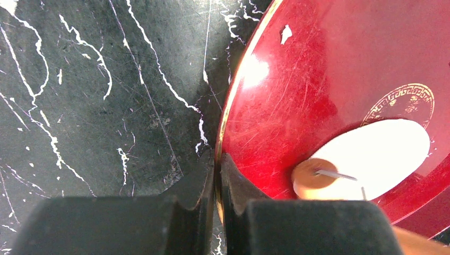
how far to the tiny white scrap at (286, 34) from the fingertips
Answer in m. 0.083 m
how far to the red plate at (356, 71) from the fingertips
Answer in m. 0.104 m
